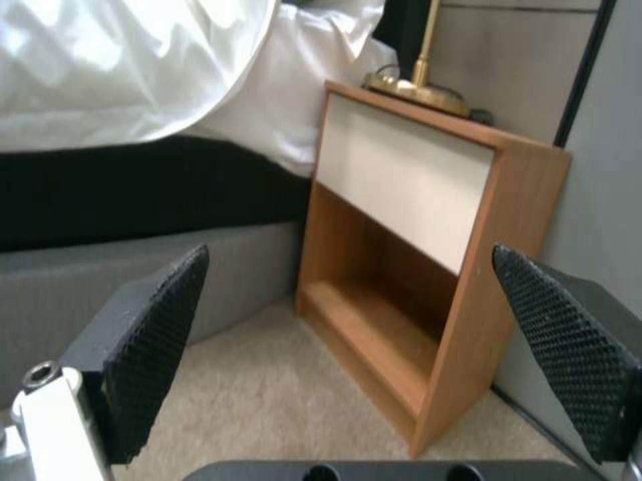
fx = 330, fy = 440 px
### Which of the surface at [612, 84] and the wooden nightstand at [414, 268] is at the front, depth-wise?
surface at [612, 84]

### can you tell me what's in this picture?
a wooden nightstand with a white front panel and an open shelf stands on carpet in a corner, with a brass lamp base on top, shiny white bedding beside it, and two open gripper fingers in the foreground.

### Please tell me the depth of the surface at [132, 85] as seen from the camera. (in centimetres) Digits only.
42.1

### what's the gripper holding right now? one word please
nothing

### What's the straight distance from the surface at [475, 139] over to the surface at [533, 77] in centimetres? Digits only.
34.9

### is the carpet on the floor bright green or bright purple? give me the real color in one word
beige

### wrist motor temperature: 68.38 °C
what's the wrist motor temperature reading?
68.38 °C

